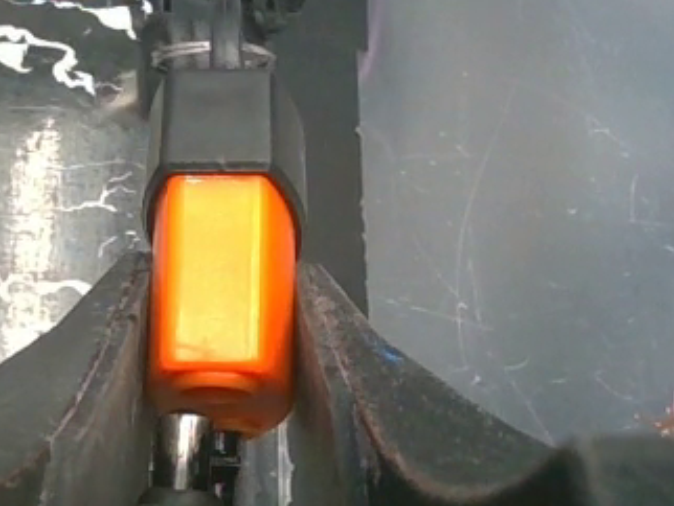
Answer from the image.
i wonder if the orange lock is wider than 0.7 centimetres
Yes.
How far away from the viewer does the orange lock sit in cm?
11 centimetres or so.
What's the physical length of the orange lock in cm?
around 3 centimetres
